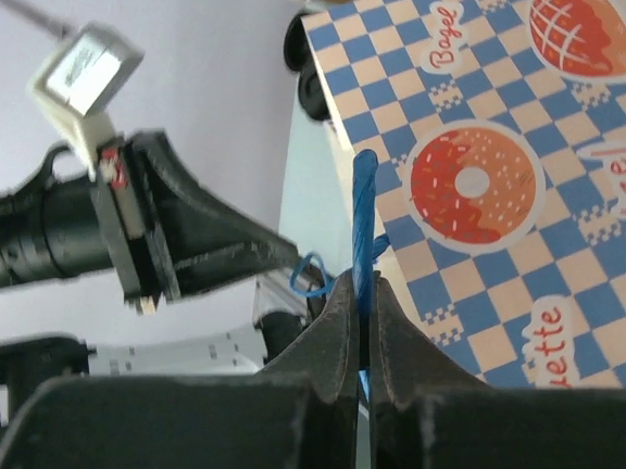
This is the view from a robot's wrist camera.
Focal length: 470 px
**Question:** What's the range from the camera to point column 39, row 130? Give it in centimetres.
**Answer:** About 71.8 cm.

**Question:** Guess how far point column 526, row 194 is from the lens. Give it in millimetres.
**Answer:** Estimated at 163 mm.

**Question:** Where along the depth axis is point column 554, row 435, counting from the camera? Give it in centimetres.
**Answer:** Depth: 2.9 cm.

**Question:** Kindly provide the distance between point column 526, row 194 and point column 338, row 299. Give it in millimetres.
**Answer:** Around 90 mm.

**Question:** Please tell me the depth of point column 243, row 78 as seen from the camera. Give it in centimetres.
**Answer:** Somewhere near 83.6 cm.

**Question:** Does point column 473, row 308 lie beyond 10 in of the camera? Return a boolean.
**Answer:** false

